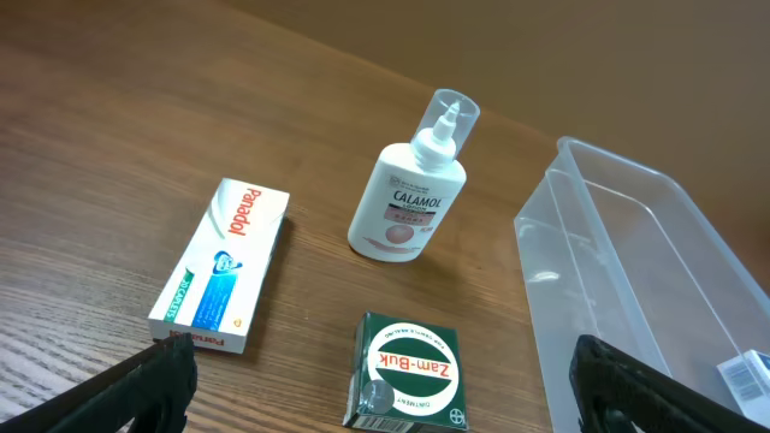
Of the small dark green Zam-Buk box at (407, 386) and the small white bottle, the object closer to the gripper's fingertips is the small dark green Zam-Buk box.
direction to move the small dark green Zam-Buk box at (407, 386) to reach the white Panadol box at (205, 307), left or right: left
Vertical direction of the white Panadol box at (205, 307) from the small white bottle in the frame: down
